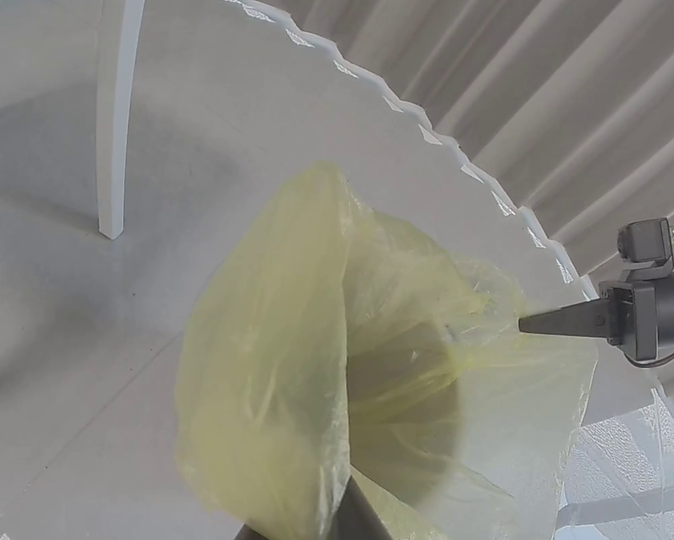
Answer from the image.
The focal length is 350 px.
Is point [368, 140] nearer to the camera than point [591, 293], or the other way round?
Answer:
Point [368, 140].
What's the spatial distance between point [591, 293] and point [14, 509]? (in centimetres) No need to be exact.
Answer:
172 cm.
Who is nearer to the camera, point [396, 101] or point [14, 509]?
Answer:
Point [14, 509].
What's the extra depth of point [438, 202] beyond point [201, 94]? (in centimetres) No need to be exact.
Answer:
23 cm.
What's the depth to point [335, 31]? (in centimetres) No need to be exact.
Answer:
120 cm.
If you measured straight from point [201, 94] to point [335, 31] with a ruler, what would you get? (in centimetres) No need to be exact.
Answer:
74 cm.
